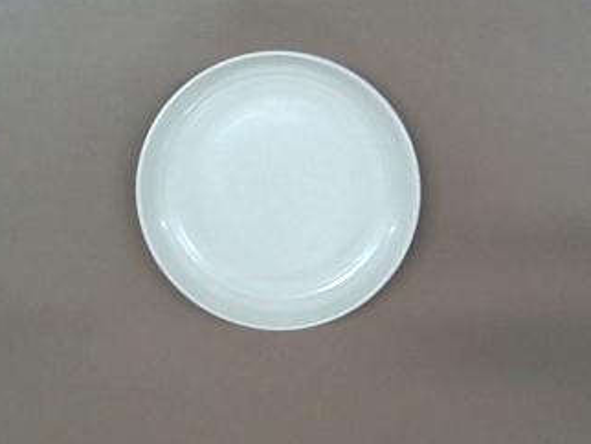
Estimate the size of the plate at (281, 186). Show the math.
Actual span ≈ 19.8 cm
Edge pixels: (136, 190), (419, 190)
Apparent span = 419 - 136 = 283 px
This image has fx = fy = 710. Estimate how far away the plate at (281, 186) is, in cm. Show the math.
Depth = focal length · actual span / apparent span = 710 · 19.8 / 283 = 49.7 cm
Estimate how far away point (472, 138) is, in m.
0.516
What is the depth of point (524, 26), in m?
0.501
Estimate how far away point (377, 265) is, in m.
0.519
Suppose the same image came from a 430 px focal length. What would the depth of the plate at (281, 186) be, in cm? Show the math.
Depth = focal length · actual span / apparent span = 430 · 19.8 / 283 = 30.1 cm
